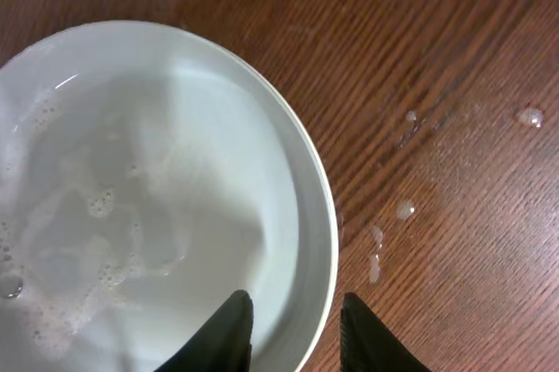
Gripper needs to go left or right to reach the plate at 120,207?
Left.
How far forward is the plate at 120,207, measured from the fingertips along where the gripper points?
6.9 centimetres.
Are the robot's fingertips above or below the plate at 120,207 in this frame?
Below.
